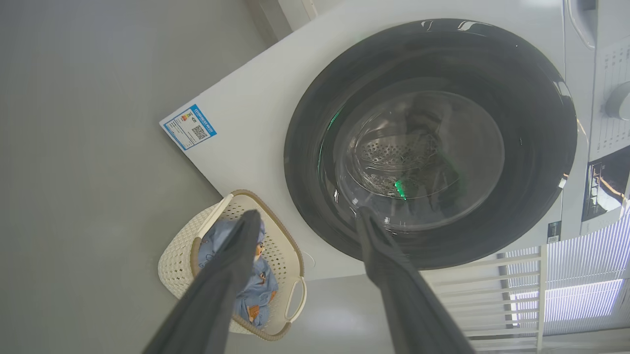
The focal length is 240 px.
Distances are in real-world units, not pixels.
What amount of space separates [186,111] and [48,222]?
0.262 metres

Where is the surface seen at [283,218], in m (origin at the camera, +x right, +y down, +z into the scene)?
(-0.074, 0.109, 0.581)

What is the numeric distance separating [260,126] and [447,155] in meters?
0.353

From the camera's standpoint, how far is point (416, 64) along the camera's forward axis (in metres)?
0.337

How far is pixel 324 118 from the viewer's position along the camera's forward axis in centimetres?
39.5

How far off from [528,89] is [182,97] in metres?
0.668

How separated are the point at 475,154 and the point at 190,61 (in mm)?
705

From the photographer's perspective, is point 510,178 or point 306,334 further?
point 306,334

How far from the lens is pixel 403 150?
478 millimetres

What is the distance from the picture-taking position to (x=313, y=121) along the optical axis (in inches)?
15.63

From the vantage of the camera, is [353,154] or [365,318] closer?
[353,154]

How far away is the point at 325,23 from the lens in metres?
0.338

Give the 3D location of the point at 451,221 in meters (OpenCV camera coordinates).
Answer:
(0.273, 0.097, 0.485)

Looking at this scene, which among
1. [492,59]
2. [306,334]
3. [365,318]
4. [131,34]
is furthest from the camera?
[365,318]

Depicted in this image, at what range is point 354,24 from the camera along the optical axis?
33.5cm

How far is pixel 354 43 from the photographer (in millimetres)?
347

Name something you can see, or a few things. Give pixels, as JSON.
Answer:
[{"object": "white railing", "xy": [521, 280]}]

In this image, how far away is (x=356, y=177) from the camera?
0.521 metres
